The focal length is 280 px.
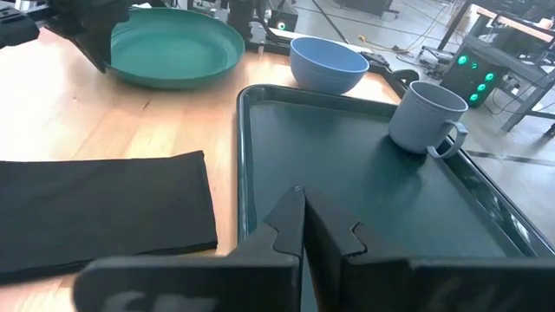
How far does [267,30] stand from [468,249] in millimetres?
592

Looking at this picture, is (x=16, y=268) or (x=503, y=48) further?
(x=503, y=48)

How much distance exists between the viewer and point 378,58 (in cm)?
74.7

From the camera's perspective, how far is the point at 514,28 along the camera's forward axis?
2824 mm

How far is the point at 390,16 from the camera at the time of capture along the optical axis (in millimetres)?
4471

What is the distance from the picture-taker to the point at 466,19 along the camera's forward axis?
346.2 centimetres

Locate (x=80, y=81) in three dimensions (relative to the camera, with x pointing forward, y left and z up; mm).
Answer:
(395, 284, 105)

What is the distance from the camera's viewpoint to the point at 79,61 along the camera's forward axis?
0.440m

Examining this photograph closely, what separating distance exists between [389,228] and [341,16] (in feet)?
14.859

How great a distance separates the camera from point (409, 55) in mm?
3570

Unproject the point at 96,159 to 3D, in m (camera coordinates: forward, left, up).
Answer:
(0.294, 0.193, -0.004)

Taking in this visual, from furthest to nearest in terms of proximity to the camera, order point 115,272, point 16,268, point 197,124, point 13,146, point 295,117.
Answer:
point 295,117
point 197,124
point 13,146
point 16,268
point 115,272

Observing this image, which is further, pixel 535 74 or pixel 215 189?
pixel 535 74

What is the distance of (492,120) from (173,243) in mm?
3384

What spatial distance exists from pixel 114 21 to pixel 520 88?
147.11 inches

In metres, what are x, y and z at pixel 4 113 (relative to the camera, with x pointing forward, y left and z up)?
(0.315, 0.312, 0.047)

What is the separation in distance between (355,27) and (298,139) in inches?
158.33

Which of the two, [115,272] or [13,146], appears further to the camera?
[13,146]

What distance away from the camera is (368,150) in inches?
16.74

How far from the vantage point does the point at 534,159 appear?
2272 mm

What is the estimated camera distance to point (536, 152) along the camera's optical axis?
2384 mm

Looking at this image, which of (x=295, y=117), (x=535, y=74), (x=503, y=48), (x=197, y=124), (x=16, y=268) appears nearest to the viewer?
(x=16, y=268)

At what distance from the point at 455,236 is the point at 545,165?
8.979ft
